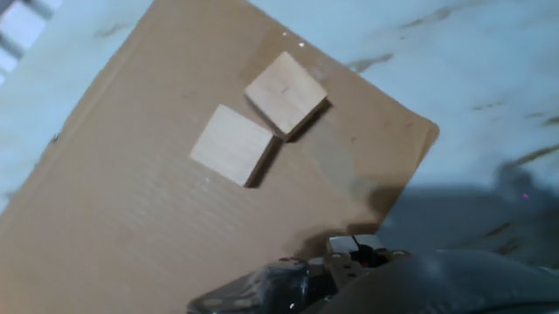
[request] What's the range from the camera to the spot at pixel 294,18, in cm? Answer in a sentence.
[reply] The z-distance from the camera to the spot at pixel 294,18 is 37.4 centimetres.
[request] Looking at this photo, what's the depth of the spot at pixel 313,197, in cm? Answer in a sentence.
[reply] From the viewpoint of this photo, the spot at pixel 313,197 is 35.7 centimetres away.
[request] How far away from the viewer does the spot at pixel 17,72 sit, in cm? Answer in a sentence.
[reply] The z-distance from the camera to the spot at pixel 17,72 is 37.1 centimetres.
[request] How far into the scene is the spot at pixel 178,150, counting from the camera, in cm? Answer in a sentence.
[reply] The distance from the camera to the spot at pixel 178,150 is 36.1 centimetres.
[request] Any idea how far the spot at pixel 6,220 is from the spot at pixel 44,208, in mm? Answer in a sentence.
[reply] The straight-line distance between the spot at pixel 6,220 and the spot at pixel 44,208 is 37 millimetres.
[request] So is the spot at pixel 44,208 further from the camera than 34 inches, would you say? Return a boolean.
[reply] False
